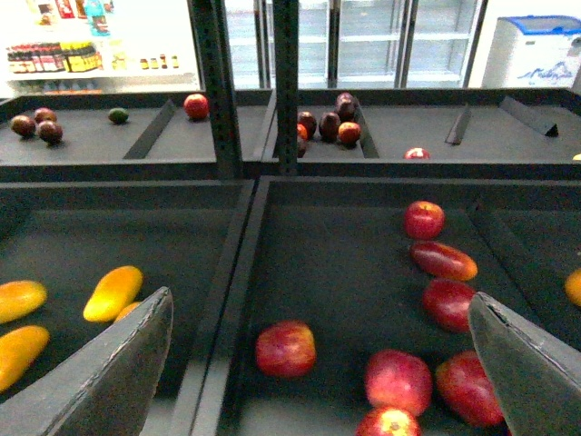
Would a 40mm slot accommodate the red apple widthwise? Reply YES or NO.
NO.
